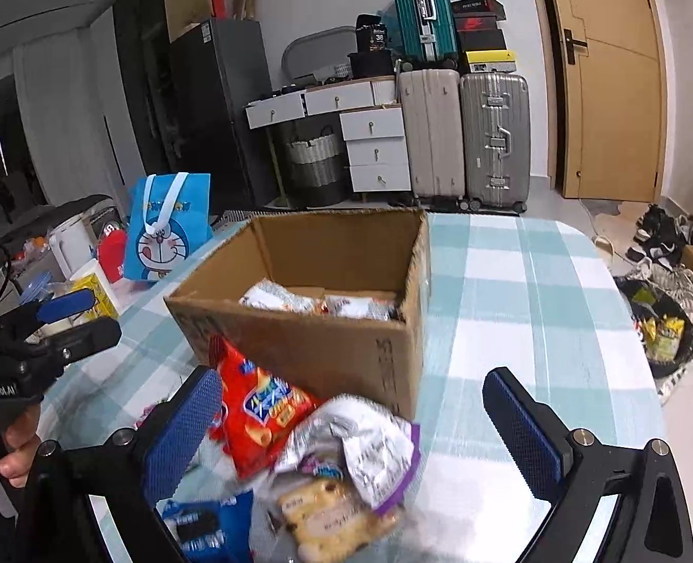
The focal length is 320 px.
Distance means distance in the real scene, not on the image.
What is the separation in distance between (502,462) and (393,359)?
4.93 inches

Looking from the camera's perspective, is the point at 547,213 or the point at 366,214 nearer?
the point at 366,214

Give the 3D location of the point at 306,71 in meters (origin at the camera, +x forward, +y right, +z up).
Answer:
(2.052, -0.316, 1.626)

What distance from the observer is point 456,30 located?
1.341m

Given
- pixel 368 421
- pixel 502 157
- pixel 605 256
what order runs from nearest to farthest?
pixel 368 421, pixel 605 256, pixel 502 157

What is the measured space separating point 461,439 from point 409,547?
9.8cm

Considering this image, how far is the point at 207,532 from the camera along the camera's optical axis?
0.488 feet

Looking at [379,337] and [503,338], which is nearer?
[379,337]

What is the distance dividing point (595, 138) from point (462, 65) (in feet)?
3.379

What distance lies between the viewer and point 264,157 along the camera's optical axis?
2.310 metres

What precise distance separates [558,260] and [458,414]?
0.302 metres

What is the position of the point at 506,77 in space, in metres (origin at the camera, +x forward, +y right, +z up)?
(1.287, 0.853, 1.097)

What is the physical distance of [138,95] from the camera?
7.279 feet

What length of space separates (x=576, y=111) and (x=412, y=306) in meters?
2.196

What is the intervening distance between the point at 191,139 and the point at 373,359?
9.014 feet

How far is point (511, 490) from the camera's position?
6.75 inches

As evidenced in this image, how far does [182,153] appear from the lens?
241.7cm

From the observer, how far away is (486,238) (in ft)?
1.568

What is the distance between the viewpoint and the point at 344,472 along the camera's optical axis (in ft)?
0.624

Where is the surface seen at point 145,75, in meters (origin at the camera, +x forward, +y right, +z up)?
(2.066, -1.912, 1.941)

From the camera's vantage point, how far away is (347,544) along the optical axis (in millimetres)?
152

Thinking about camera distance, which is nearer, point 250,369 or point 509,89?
point 250,369

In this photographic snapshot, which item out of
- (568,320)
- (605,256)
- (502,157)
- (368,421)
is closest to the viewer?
(368,421)
